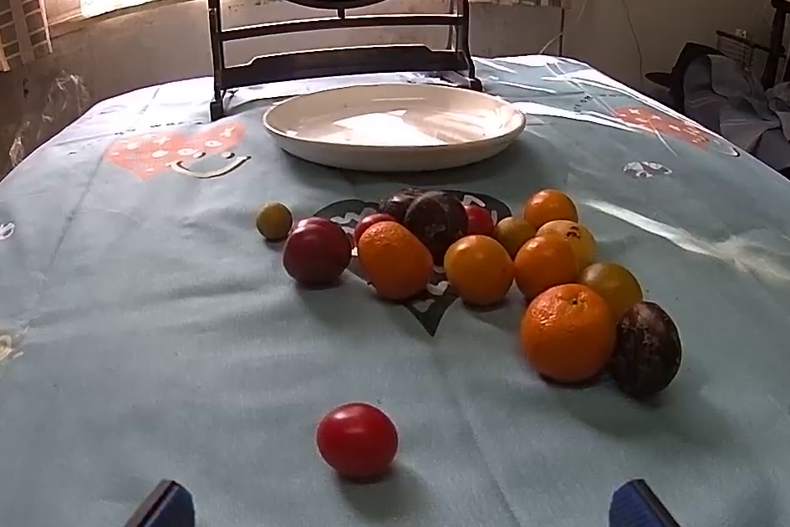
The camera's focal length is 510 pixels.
Judging by the image, how wide do you think the small red tomato-like fruit at (x=355, y=438) is?
Answer: 3.1 centimetres
distance the red tomato at (x=481, y=222) and the white plate at (x=369, y=128)
Answer: 25.1 centimetres
